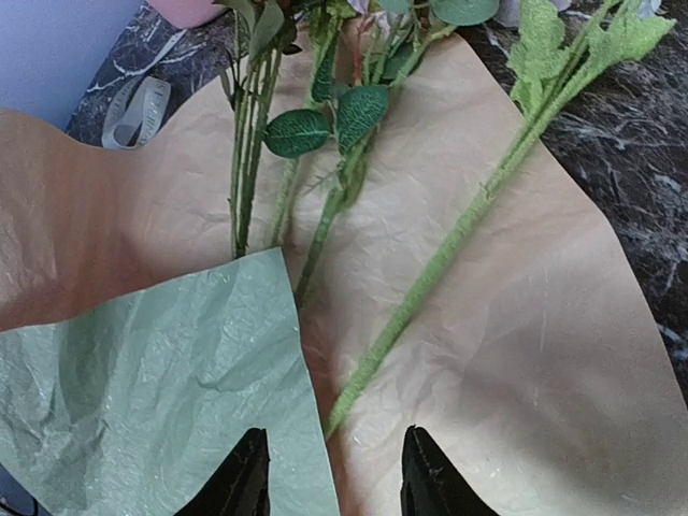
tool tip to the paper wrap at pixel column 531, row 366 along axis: 2 in
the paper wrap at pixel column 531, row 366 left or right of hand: right
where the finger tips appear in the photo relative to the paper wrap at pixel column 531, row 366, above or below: below
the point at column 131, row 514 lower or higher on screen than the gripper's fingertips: lower
